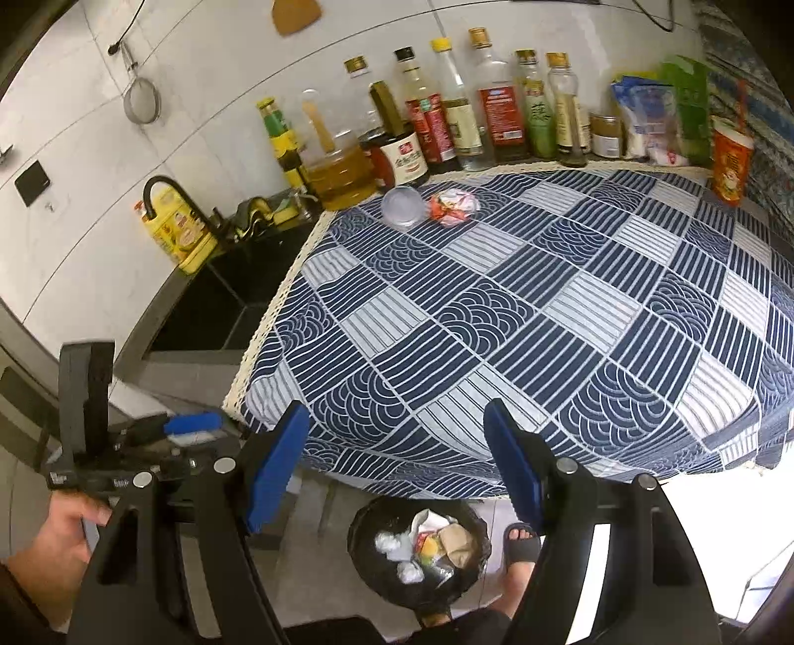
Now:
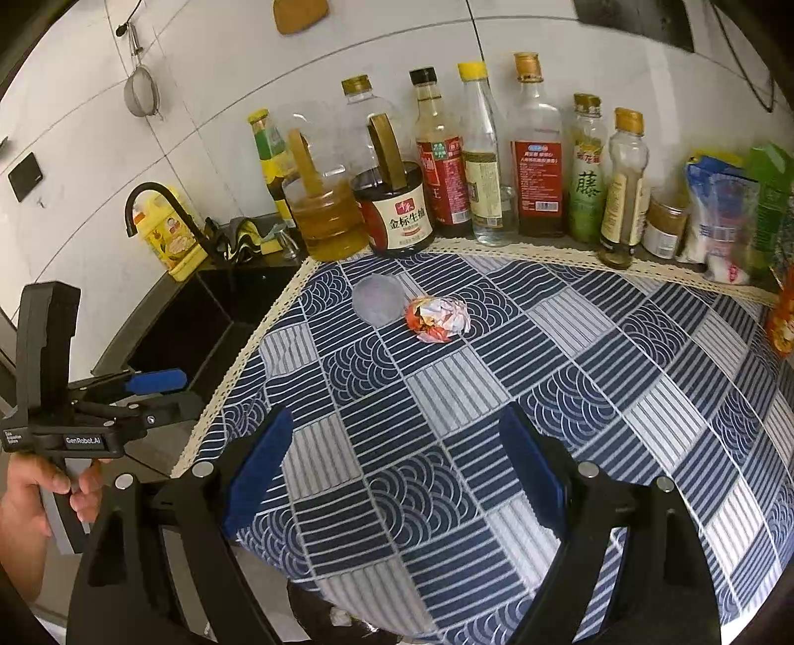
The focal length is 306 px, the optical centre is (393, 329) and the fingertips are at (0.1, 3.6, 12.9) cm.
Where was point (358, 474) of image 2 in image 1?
[425, 316]
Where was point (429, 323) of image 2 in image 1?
[450, 206]
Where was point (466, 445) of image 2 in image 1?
[505, 273]
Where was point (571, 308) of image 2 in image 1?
[549, 191]
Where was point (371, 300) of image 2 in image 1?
[395, 214]
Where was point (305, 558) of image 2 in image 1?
[397, 399]
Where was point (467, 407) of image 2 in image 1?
[496, 253]
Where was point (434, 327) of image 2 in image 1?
[454, 210]
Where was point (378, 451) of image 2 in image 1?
[435, 298]
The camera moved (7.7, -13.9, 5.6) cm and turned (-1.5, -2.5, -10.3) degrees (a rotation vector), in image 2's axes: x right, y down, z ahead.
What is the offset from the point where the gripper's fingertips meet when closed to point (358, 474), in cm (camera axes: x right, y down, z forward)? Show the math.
Same point in image 1: (425, 316)
Lens distortion: too large to triangulate
Estimated depth ≈ 24.3 cm
Right of the camera ≈ -3.1 cm
Down from the camera ≈ 12.6 cm
From the fingertips = (right, down, depth) - fingertips = (-3.1, 12.6, 24.3) - (0.1, 3.6, 12.9) = (-3.2, 9.0, 11.4) cm
Is that point where the fingertips would close? no
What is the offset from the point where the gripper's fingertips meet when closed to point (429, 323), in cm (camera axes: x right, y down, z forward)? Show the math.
Same point in image 1: (450, 206)
Lens distortion: too large to triangulate
Estimated depth ≈ 28.8 cm
Right of the camera = (x - centre x) · depth / focal length = (429 - 393) · 28.8 / 306 = 3.4 cm
Down from the camera = (y - centre y) · depth / focal length = (323 - 329) · 28.8 / 306 = -0.6 cm
From the fingertips = (right, down, depth) - fingertips = (3.4, -0.6, 28.8) - (0.1, 3.6, 12.9) = (3.3, -4.2, 15.9) cm
Is that point where the fingertips would close? no
